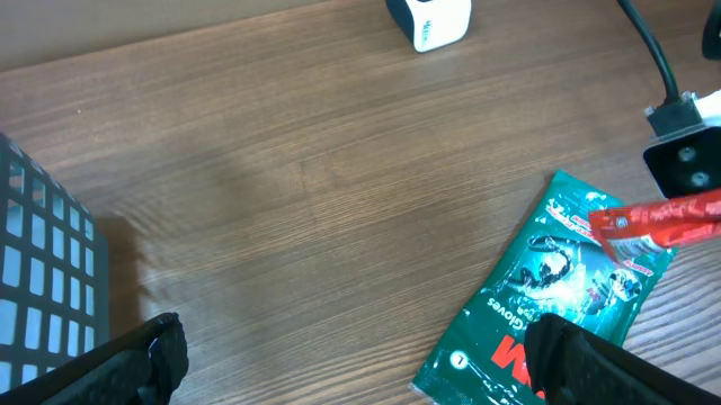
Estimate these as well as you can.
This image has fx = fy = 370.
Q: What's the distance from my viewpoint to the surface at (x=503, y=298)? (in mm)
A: ~351 mm.
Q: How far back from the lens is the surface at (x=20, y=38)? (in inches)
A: ~19 in.
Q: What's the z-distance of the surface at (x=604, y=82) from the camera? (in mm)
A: ~493 mm.
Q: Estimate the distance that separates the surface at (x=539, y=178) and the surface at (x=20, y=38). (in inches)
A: ~27 in.
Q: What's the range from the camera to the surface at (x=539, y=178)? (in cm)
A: ~43 cm.
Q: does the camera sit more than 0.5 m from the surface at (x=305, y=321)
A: Nope.
